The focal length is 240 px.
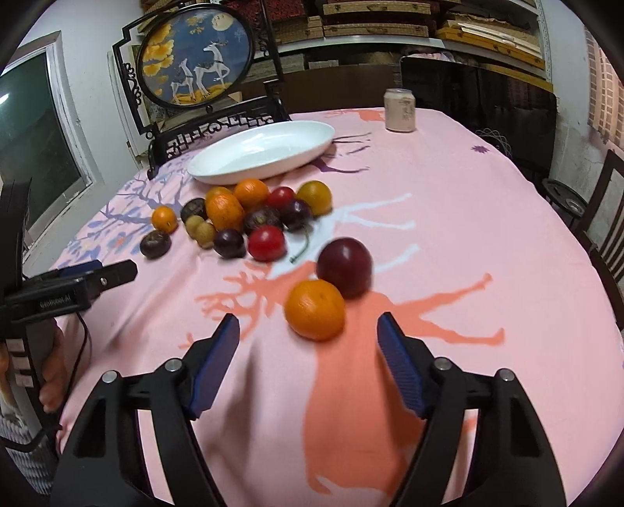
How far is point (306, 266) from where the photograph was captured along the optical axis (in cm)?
19.5

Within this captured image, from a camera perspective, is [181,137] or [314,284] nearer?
[314,284]

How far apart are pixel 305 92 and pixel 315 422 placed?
1.334 metres

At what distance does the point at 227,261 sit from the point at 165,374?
0.516 ft

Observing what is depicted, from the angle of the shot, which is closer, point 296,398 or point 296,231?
point 296,398

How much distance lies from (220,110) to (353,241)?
56.0cm

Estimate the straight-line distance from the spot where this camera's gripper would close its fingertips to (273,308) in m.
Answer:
0.047

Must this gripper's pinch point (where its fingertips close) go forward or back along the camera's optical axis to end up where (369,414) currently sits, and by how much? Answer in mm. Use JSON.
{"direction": "back", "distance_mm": 23}

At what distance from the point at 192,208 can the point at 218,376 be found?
0.241 meters

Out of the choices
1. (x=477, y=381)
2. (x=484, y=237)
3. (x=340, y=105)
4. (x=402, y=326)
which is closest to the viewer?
(x=477, y=381)

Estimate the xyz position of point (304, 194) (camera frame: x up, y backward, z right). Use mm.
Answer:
(60, -233, -4)

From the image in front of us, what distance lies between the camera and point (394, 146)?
0.359 m

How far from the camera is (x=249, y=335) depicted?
15.5 centimetres

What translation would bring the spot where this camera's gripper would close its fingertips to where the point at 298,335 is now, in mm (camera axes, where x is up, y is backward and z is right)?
(-16, -21, -8)

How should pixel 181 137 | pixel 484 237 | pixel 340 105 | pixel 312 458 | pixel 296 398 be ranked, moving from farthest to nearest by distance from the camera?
pixel 340 105 > pixel 181 137 > pixel 484 237 > pixel 296 398 > pixel 312 458

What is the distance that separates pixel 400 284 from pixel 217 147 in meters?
0.437

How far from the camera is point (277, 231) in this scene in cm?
20.1

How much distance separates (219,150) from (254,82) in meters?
0.976

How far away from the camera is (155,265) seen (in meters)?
0.232

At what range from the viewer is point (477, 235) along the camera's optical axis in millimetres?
186

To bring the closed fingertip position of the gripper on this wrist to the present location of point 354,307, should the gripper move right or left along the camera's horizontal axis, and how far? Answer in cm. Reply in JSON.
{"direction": "right", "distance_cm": 3.0}

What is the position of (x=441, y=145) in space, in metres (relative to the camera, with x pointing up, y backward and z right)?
(0.194, -0.347, 0.235)

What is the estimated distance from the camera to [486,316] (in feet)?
0.426

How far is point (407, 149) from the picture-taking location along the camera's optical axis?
0.343 meters

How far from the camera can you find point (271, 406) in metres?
0.118

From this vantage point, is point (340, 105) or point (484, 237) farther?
point (340, 105)

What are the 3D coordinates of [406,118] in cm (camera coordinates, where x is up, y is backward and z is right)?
(27.2, -39.6, 19.6)
